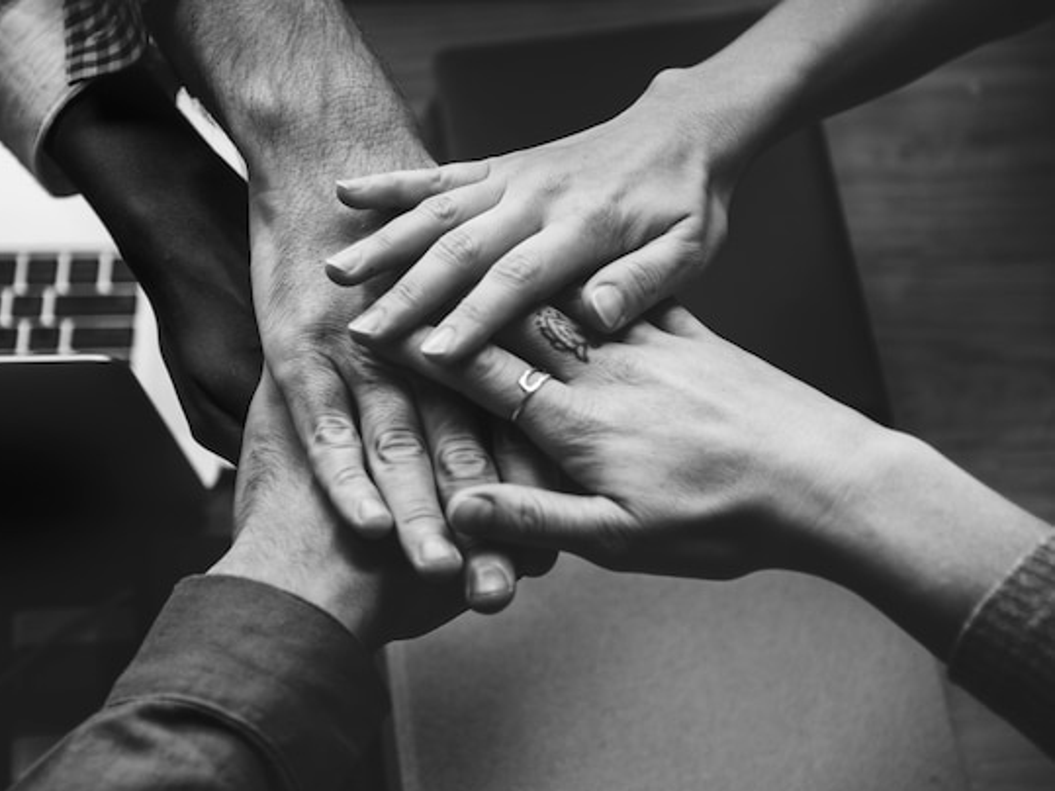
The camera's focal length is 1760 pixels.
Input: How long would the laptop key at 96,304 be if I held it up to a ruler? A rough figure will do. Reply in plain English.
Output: It's about 0.03 metres long.
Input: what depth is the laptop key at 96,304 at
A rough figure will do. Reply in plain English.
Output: It's 0.77 metres away.
